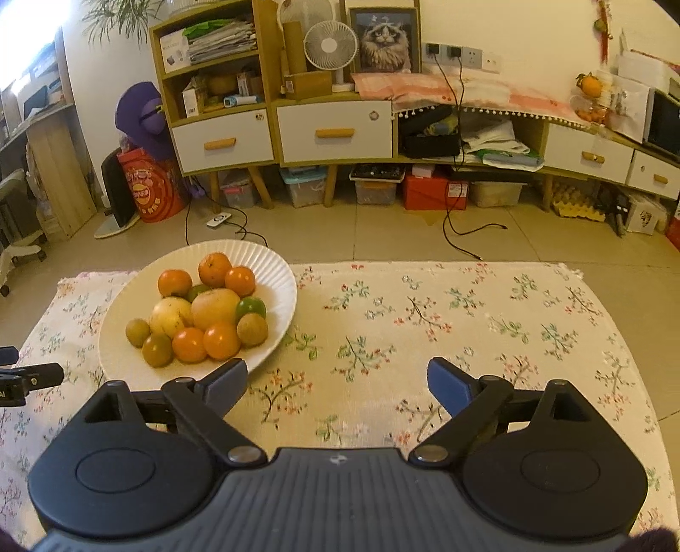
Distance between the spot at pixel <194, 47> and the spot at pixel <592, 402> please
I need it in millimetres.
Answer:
1234 millimetres.
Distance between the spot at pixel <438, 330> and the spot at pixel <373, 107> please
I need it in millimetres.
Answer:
826 millimetres.
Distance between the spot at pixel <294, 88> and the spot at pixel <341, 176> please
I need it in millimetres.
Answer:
386 millimetres.
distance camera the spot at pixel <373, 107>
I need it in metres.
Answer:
0.854 metres.
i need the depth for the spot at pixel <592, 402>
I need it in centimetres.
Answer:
20.1 centimetres.
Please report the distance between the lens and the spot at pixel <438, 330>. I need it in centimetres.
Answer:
28.2 centimetres.
